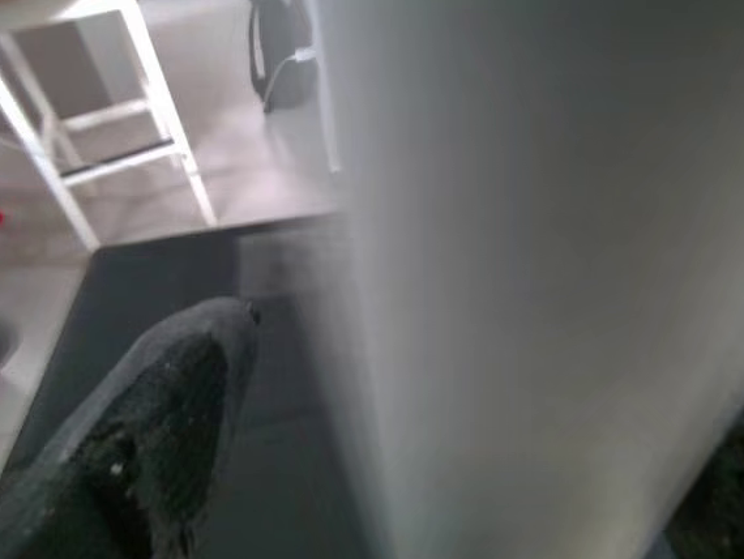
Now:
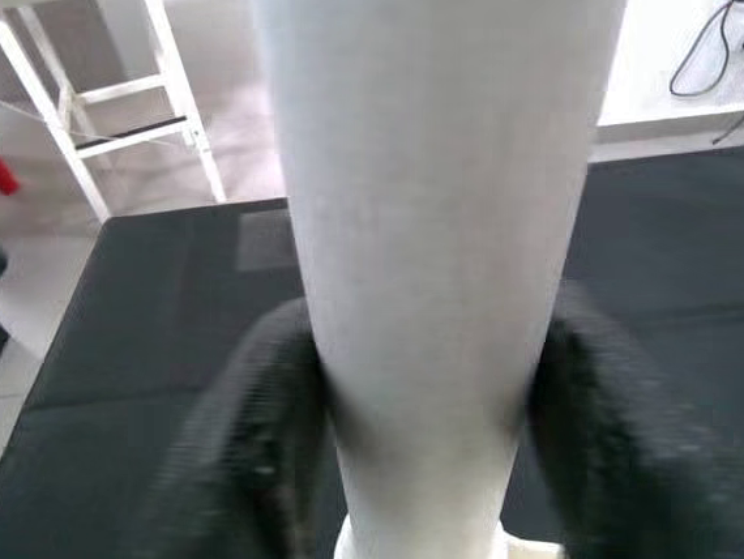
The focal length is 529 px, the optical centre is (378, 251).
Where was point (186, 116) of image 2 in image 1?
[173, 140]
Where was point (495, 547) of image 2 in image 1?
out of view
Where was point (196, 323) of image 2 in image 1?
hidden
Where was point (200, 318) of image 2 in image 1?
hidden
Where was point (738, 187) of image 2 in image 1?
out of view
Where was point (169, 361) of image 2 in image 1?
hidden
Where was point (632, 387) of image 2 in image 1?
on the gripper
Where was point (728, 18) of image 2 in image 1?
hidden
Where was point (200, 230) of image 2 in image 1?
[196, 257]
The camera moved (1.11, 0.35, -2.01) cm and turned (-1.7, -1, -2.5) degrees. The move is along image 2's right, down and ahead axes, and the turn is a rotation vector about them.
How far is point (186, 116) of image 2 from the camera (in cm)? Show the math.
In image 1: (173, 140)
Lens distortion: small
With the camera's turn undone = (173, 140) rotated by (1.7, 1, 2.5) degrees = (188, 116)
Parallax in x = 188 - 186 = 2 px, too small to triangulate
Depth by eye ≈ 127.4 cm
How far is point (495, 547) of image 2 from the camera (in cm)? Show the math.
In image 1: out of view, so can't triangulate
Depth by eye ≈ 10.8 cm
